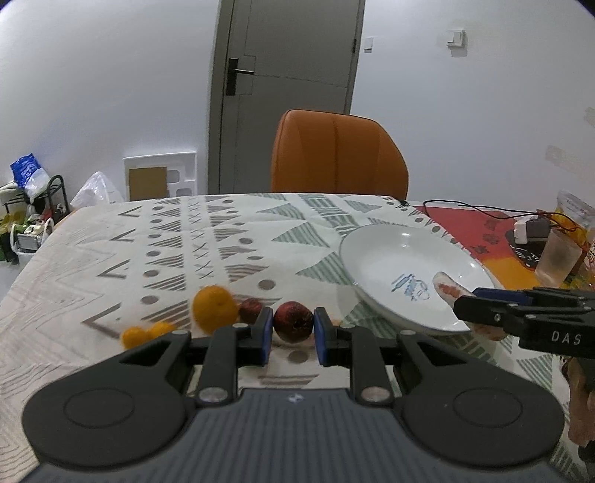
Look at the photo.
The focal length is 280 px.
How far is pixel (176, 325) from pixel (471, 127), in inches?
Close to 44.5in.
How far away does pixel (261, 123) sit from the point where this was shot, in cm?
Approximately 154.3cm.
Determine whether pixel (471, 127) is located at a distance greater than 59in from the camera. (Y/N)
N
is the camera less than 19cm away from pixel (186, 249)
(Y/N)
N
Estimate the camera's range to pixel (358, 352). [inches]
I'd say 3.3in.
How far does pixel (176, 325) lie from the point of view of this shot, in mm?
Its depth is about 230mm.
